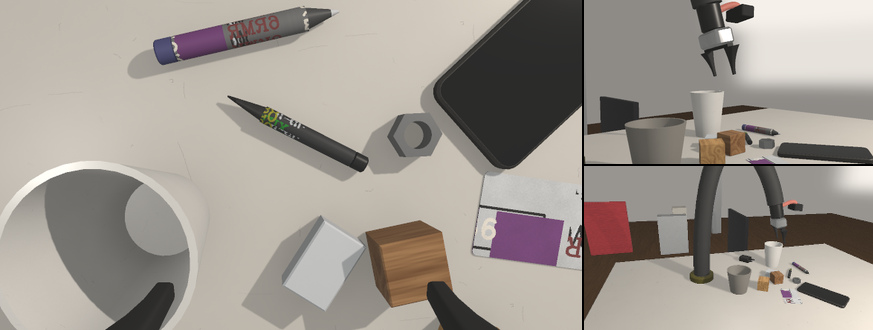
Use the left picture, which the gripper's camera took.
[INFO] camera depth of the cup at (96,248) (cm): 20.9
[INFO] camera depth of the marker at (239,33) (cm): 22.9
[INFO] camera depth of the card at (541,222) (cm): 25.6
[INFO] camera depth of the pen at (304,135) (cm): 23.8
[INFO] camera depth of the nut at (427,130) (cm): 24.2
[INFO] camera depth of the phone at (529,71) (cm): 24.3
